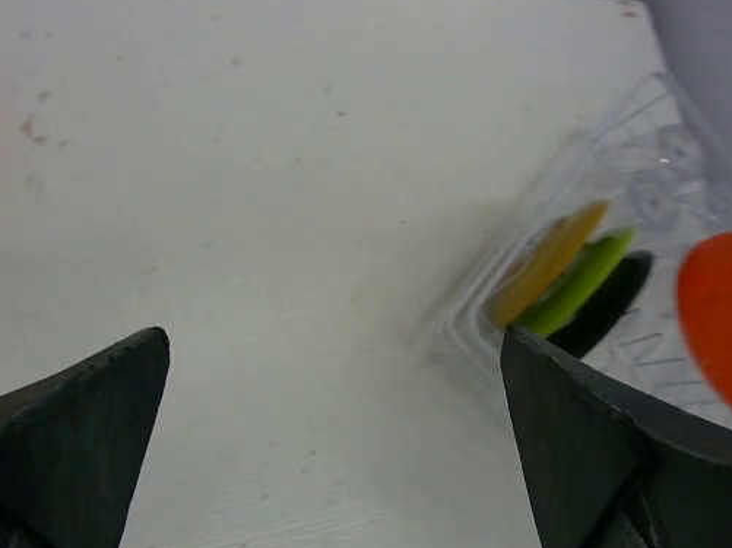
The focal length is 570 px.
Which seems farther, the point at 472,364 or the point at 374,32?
the point at 374,32

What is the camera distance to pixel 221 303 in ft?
1.50

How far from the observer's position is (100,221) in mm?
429

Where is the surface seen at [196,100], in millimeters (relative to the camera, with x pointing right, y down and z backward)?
(-146, -150, -486)

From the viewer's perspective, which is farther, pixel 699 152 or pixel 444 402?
pixel 699 152

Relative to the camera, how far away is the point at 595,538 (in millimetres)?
91

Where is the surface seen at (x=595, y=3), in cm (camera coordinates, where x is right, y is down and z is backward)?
(31.4, -37.0, -77.1)

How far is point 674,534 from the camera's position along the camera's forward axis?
2.71 inches

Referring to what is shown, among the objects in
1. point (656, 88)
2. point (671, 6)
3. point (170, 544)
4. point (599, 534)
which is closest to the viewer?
point (599, 534)

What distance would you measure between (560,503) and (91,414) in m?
0.09

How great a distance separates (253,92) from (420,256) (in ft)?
0.71

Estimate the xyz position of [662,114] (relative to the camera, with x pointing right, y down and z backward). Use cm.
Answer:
(40.6, -21.8, -77.6)

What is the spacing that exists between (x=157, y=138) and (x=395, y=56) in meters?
0.27

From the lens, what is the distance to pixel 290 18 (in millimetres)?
548

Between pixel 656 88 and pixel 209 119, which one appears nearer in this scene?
pixel 209 119

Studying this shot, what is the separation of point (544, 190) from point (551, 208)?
2.2cm

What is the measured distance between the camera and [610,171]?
0.69 metres

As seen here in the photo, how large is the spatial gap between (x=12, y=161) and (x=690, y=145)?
63.4 centimetres

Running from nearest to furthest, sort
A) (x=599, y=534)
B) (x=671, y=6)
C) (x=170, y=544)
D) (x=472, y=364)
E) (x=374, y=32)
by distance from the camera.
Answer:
(x=599, y=534)
(x=170, y=544)
(x=472, y=364)
(x=374, y=32)
(x=671, y=6)

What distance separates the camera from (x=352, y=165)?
1.771 feet

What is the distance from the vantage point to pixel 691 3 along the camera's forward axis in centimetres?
81.4

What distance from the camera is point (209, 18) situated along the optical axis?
510 mm

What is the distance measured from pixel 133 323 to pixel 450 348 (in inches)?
11.09
